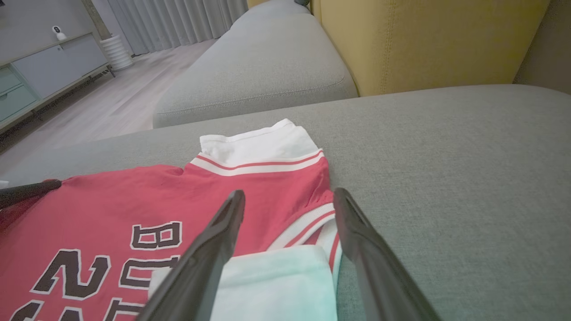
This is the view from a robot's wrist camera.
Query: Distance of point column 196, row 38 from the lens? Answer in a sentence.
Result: From the viewpoint of this photo, point column 196, row 38 is 3.234 m away.
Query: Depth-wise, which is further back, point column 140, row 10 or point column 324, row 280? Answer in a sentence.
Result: Between point column 140, row 10 and point column 324, row 280, the greater distance from the camera belongs to point column 140, row 10.
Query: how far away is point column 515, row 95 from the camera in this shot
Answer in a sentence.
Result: The scene depth at point column 515, row 95 is 0.307 m.
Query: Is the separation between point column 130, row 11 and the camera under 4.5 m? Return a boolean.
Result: true
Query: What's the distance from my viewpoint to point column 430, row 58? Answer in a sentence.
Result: From the viewpoint of this photo, point column 430, row 58 is 0.407 m away.
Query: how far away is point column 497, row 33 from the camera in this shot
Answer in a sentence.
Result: The range from the camera to point column 497, row 33 is 0.370 m.
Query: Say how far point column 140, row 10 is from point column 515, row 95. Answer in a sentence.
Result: From point column 140, row 10 to point column 515, row 95 it is 4.264 m.
